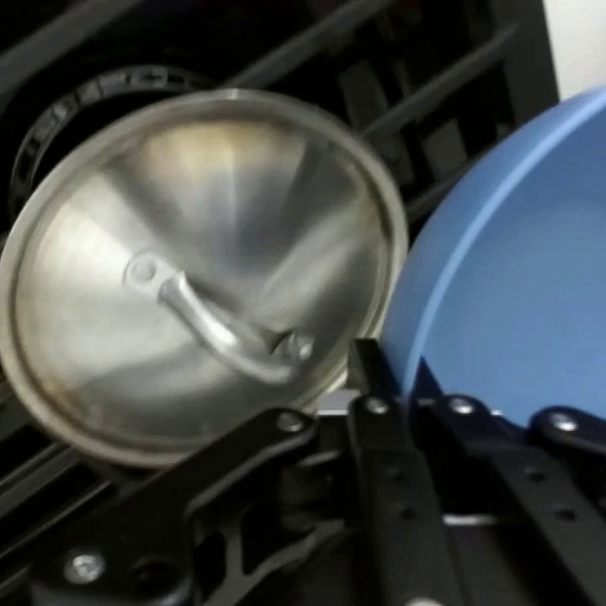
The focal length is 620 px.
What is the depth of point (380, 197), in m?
0.28
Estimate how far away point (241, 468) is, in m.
0.11
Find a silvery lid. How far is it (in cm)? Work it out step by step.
Location: (203, 193)
Opposite edges: (0, 360), (390, 178)
Apparent size = sqrt((390 - 0)**2 + (360 - 178)**2) = 430 px
Real size ~ 18.3 cm
Distance = focal length * real size / apparent size = 620 * 18.3 / 430 = 26.4 cm
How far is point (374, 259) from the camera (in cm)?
28.9
